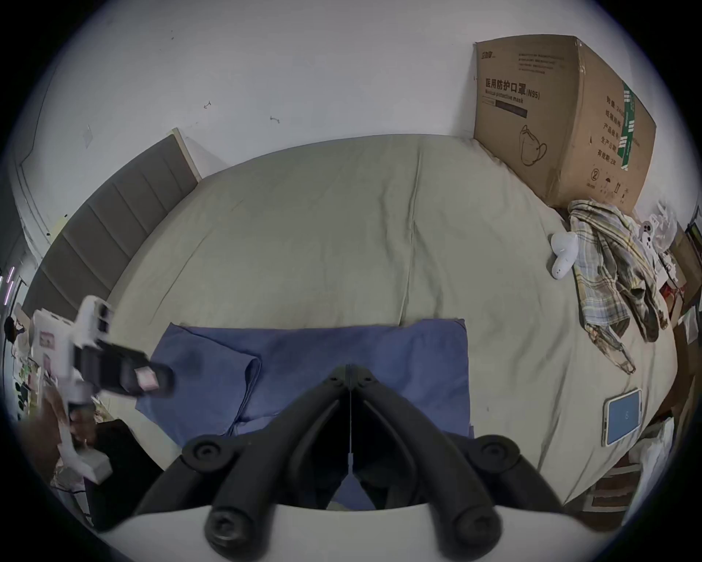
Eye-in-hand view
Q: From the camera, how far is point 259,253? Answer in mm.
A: 361 millimetres.
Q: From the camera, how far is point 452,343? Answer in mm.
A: 209 millimetres.
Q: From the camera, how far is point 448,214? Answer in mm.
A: 355 millimetres.
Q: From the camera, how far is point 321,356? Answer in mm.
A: 223 millimetres.
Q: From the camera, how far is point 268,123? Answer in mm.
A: 749 millimetres.
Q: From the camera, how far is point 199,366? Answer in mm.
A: 225 millimetres.
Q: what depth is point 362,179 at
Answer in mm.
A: 481 millimetres.
